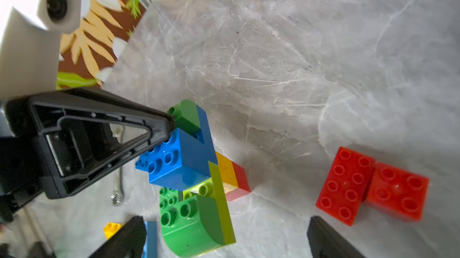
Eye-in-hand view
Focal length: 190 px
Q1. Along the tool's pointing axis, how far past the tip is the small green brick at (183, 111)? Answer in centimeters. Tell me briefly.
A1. Roughly 9.3 centimeters ahead of the tips.

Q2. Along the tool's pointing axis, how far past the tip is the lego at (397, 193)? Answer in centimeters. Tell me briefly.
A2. Roughly 4.3 centimeters ahead of the tips.

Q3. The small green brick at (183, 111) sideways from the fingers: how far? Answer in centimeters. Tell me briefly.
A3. From here, 4.0 centimeters to the left.

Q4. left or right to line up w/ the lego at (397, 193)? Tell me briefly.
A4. The lego at (397, 193)? right.

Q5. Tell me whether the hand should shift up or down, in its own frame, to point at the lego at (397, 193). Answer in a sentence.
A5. Move down.

